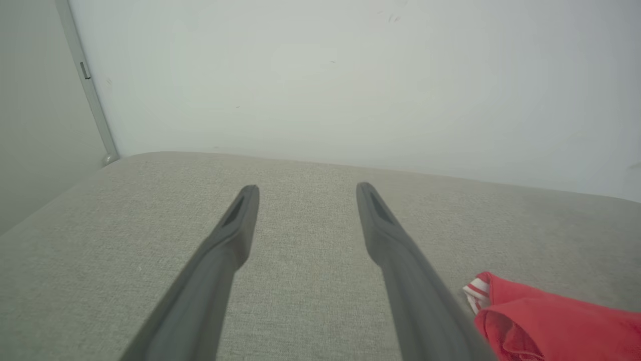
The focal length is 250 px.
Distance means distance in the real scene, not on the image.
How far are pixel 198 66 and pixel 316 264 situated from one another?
510 mm

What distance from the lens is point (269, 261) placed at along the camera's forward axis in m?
0.24

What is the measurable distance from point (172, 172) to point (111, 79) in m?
0.38

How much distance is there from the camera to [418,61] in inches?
20.05

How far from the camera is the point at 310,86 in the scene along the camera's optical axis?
0.55 meters

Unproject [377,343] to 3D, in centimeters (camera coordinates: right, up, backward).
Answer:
(4.6, -13.5, -18.9)

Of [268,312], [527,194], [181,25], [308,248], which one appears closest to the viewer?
[268,312]

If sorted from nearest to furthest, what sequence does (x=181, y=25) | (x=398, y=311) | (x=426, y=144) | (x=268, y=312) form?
(x=398, y=311)
(x=268, y=312)
(x=181, y=25)
(x=426, y=144)

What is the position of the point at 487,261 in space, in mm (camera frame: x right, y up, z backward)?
(186, -101, -267)

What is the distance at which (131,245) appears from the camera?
248mm

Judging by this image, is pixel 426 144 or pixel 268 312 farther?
pixel 426 144

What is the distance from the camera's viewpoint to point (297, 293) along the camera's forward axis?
219 millimetres

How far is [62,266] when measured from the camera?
22.1 cm

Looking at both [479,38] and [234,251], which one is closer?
[234,251]

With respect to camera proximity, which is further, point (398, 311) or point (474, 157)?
point (474, 157)

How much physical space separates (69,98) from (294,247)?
2.029 feet

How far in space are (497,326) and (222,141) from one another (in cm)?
61.8

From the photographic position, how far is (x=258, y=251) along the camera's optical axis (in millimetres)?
255

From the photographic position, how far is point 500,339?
0.18 metres

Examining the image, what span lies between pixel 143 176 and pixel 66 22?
0.42 metres

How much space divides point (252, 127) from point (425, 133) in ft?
1.36

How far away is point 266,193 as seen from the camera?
1.131 feet

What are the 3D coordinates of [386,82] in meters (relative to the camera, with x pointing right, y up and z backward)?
(0.146, 0.192, -0.533)
